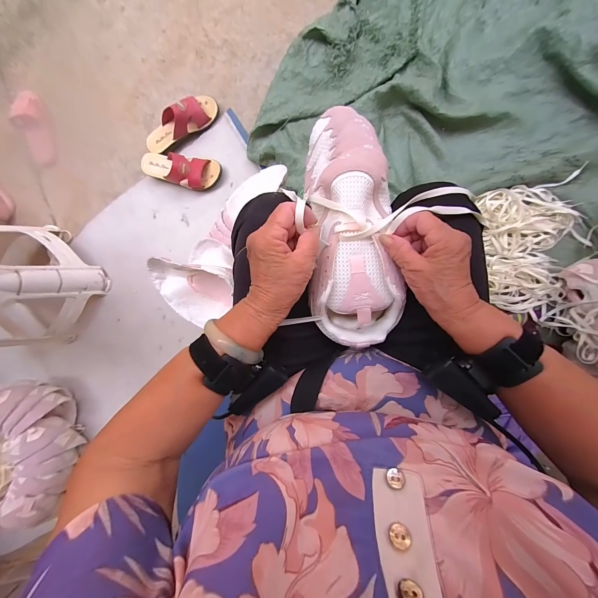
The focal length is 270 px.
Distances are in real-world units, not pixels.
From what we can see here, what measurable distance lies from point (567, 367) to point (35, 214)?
52.17 inches

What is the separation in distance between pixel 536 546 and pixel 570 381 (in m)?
0.13

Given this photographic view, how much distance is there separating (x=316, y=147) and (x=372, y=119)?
1.341 feet

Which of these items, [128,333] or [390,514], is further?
[128,333]

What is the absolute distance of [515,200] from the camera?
65.3cm

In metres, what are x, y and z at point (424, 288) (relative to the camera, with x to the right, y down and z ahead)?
(0.122, -0.010, 0.258)

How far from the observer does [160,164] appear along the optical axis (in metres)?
0.76

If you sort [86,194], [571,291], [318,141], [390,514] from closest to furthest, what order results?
1. [390,514]
2. [318,141]
3. [571,291]
4. [86,194]

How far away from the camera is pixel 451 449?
19.2 centimetres

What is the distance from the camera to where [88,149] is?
0.83 metres

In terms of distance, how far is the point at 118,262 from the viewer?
2.691ft

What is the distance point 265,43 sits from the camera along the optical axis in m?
0.73

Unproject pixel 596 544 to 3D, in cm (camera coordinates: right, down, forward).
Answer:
(16.7, 13.8, 14.9)

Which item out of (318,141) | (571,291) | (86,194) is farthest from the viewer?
(86,194)

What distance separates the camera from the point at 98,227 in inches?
32.07

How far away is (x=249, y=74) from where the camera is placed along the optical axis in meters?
0.74

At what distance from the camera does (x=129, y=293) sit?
84.0cm

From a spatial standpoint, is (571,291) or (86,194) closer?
(571,291)

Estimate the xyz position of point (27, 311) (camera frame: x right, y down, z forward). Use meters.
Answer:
(-0.914, 0.043, 0.897)

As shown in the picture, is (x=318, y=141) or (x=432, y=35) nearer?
(x=318, y=141)

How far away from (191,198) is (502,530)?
0.88 meters

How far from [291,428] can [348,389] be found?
9.2 centimetres

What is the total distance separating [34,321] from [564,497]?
4.269 ft
